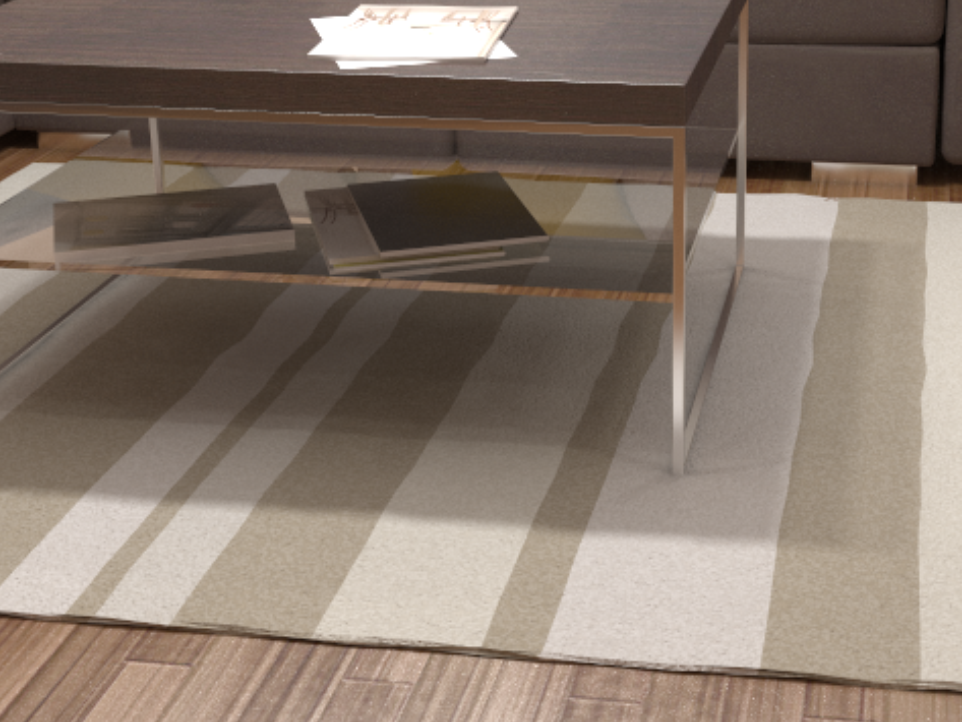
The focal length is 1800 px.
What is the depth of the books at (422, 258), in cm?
267.7
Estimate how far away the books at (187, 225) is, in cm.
267.7
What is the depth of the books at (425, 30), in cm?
257.7
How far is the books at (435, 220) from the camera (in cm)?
268.9
